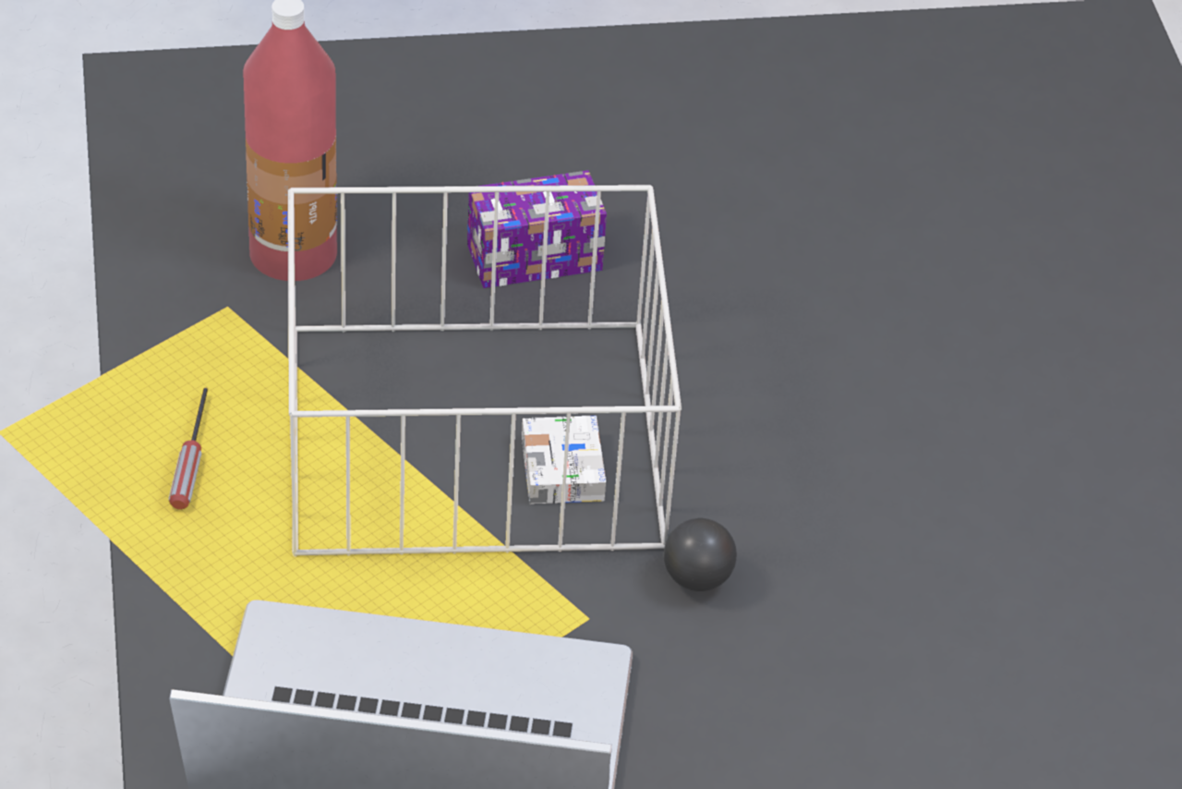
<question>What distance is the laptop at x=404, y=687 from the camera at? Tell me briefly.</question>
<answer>The distance between the lens and the laptop at x=404, y=687 is 2.7 meters.</answer>
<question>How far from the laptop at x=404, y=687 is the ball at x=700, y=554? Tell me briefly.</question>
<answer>The laptop at x=404, y=687 lies at a distance from the ball at x=700, y=554 of about 0.3 meters.</answer>
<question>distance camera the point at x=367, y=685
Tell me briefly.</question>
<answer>The camera is separated from the point at x=367, y=685 by 2.7 meters.</answer>
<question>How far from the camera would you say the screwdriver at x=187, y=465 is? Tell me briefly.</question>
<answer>Along the camera's viewing axis, the screwdriver at x=187, y=465 is 2.9 meters out.</answer>
